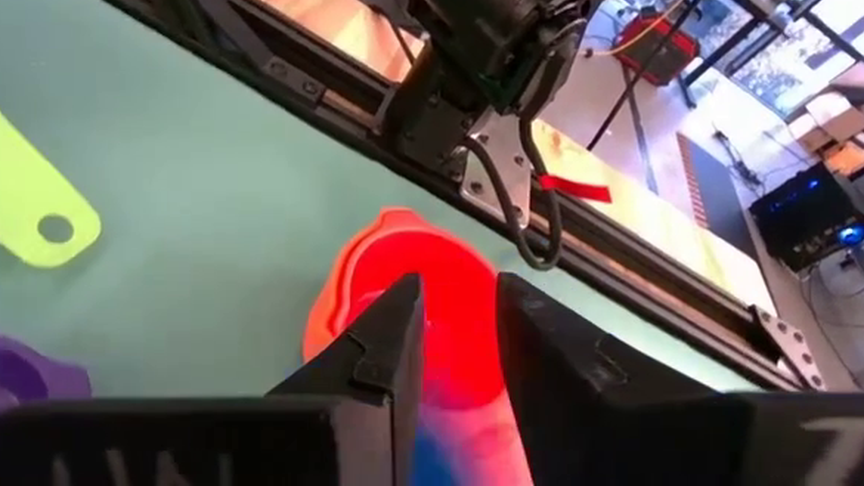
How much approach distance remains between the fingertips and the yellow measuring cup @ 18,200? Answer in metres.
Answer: 0.059 metres.
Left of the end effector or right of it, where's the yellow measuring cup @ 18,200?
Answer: Left.
